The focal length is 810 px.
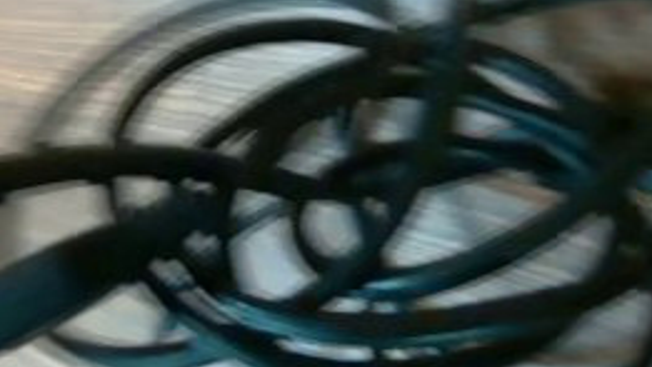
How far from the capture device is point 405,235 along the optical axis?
0.251m

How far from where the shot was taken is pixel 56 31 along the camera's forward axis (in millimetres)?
348

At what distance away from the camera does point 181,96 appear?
306 millimetres

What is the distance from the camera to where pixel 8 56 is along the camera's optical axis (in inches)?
14.86

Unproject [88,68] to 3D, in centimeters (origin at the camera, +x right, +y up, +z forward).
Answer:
(-9.8, 4.7, 33.9)

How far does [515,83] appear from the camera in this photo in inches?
8.28

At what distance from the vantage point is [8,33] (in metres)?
0.374

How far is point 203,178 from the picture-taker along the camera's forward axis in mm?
153

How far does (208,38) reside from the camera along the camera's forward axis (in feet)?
0.898

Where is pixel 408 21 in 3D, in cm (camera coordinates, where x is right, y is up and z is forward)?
(2.3, 4.5, 23.3)

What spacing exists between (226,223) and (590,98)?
10.1 cm

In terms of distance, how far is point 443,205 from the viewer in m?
0.240

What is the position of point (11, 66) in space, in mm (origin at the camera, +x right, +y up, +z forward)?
(-146, 54, 379)

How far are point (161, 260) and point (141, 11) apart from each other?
0.184 meters
